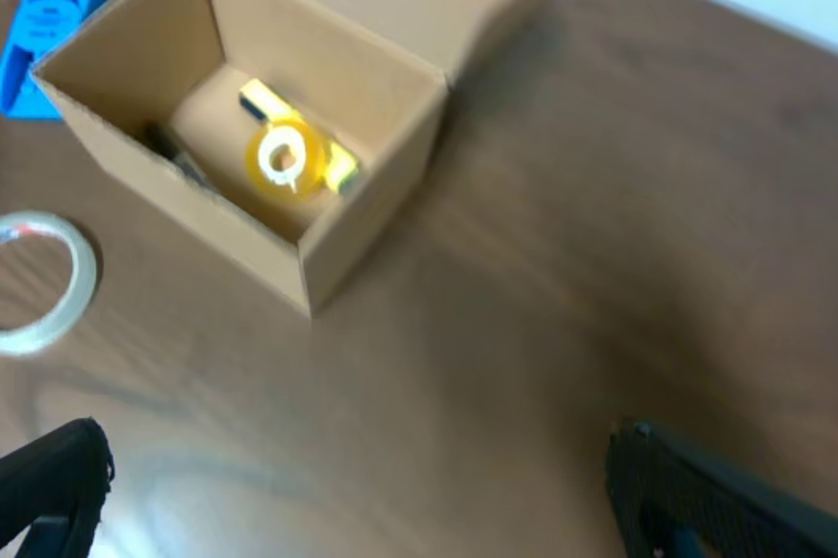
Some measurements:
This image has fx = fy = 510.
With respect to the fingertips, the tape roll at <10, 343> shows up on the left side of the frame.
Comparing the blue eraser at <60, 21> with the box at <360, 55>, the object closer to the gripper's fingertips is the box.
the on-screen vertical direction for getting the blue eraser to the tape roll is down
